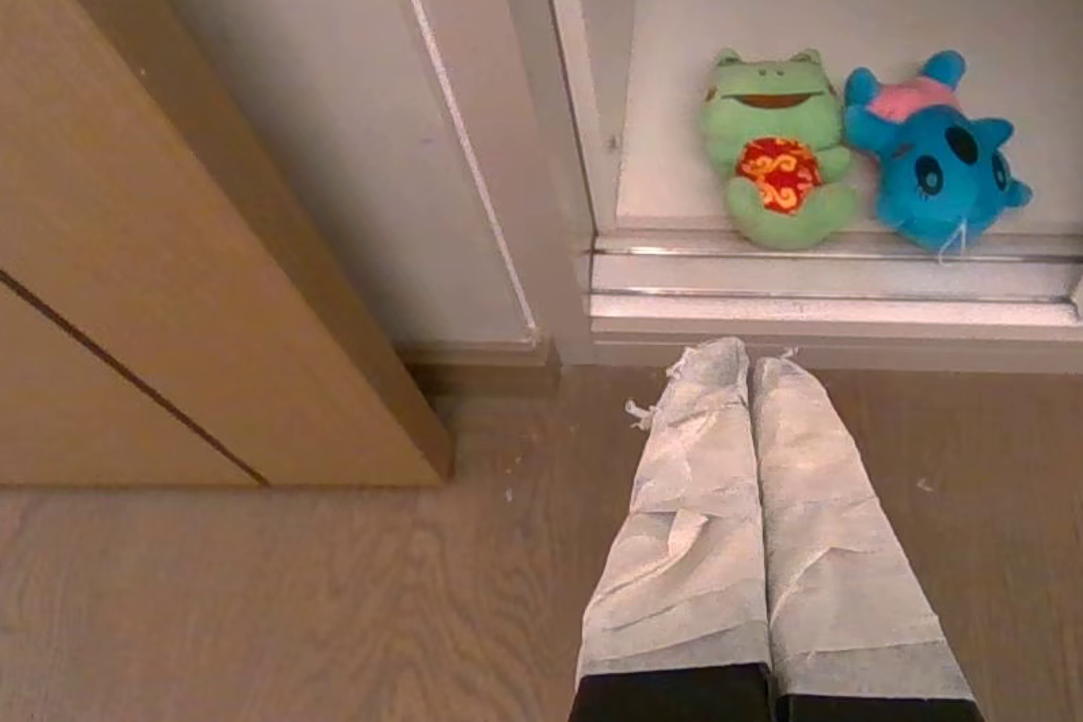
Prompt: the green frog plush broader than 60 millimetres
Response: yes

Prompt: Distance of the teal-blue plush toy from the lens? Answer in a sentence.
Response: Its depth is about 690 millimetres.

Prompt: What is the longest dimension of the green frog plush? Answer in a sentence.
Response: I'd put the green frog plush at 167 millimetres.

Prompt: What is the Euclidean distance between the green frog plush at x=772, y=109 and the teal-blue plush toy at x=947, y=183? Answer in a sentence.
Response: I'd say 158 millimetres.

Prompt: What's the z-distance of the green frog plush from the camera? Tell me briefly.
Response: 736 millimetres or so.

